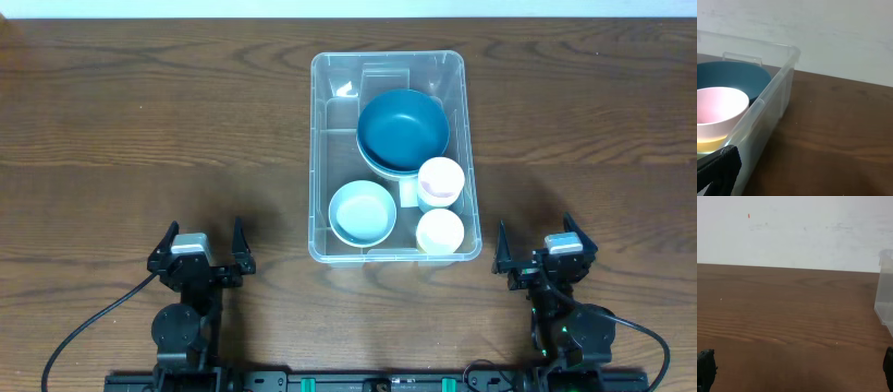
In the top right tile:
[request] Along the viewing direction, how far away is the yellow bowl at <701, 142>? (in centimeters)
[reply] 18.6cm
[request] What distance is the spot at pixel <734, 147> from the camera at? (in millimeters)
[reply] 100mm
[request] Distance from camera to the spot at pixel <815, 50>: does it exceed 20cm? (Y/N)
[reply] Y
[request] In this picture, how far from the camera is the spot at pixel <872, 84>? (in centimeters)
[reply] 58.0cm
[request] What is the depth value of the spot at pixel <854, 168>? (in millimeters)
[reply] 288mm
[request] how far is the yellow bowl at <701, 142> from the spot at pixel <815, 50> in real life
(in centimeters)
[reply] 48.0cm
